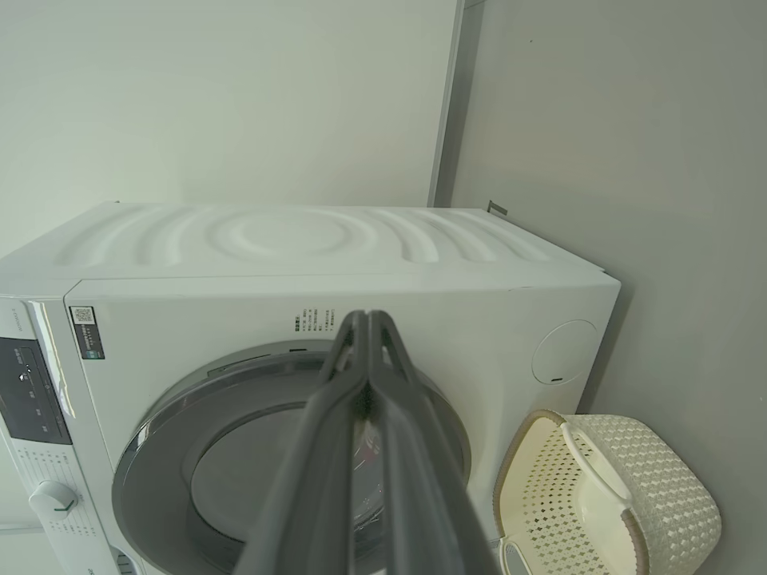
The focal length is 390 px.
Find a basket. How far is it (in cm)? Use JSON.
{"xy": [604, 528], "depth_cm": 58.2}
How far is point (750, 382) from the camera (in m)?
0.396
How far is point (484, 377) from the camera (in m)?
0.545
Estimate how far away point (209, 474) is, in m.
0.550
